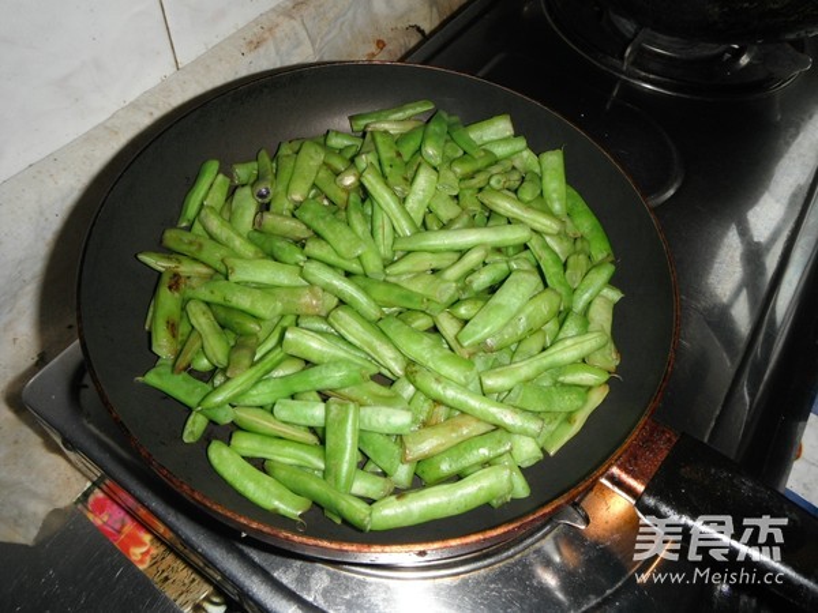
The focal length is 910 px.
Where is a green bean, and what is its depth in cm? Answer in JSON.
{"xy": [442, 499], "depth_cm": 38.7}
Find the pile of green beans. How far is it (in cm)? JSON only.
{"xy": [383, 318], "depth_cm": 42.9}
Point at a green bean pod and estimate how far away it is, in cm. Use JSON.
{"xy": [255, 482], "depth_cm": 38.8}
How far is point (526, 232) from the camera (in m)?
0.448
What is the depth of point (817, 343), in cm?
53.7
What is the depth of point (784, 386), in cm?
52.0
